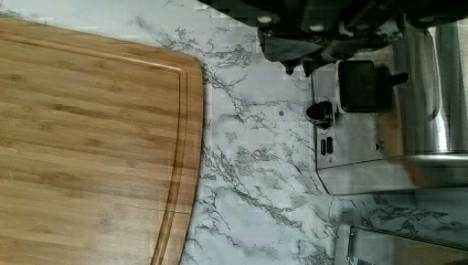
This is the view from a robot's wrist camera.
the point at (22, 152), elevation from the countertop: 2 centimetres
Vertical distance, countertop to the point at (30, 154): 2 centimetres
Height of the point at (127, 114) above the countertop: 2 centimetres
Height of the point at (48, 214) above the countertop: 2 centimetres
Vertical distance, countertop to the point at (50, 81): 2 centimetres
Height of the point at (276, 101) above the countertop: 0 centimetres
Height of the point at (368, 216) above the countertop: 0 centimetres
